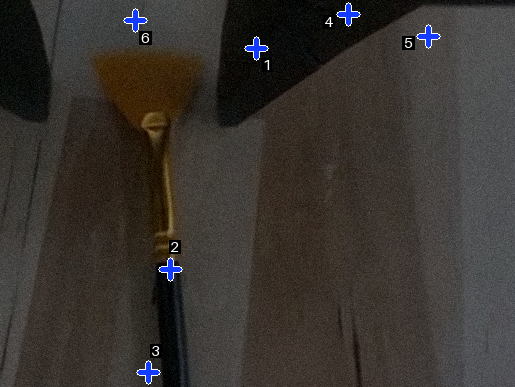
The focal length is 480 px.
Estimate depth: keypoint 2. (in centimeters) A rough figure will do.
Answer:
9 centimetres.
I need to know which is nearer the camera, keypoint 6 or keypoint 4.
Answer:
Keypoint 4.
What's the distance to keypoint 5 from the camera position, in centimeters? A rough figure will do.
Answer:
11 centimetres.
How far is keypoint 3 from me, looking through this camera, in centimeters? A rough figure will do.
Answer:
9 centimetres.
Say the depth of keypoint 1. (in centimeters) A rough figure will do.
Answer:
7 centimetres.
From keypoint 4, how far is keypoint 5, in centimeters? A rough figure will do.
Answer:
6 centimetres.
